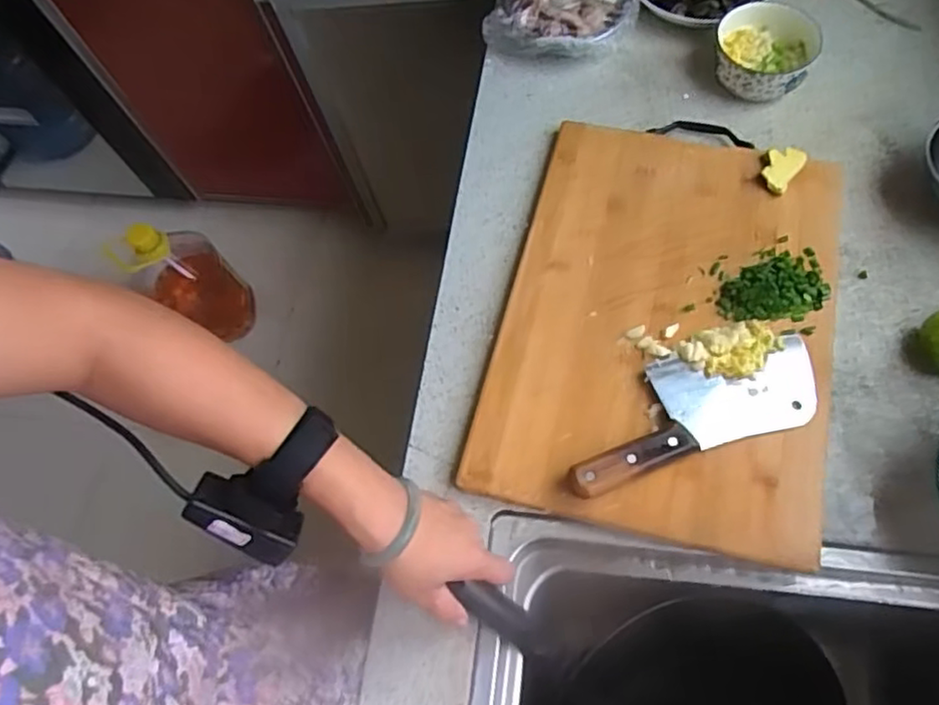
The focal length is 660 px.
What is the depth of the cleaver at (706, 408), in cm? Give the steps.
Opposite edges: (567, 477), (817, 392)
Real size ≈ 21.7 cm
Size in pixels = √((817 - 567)² + (477 - 392)²) = 264 px
Depth = focal length × real size / size in pixels = 660 × 21.7 / 264 = 54.2 cm
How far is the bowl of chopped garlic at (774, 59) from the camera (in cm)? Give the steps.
Opposite edges: (715, 52), (821, 52)
Real size ≈ 11.5 cm
Size in pixels = 821 - 715 = 106 px
Depth = focal length × real size / size in pixels = 660 × 11.5 / 106 = 71.6 cm
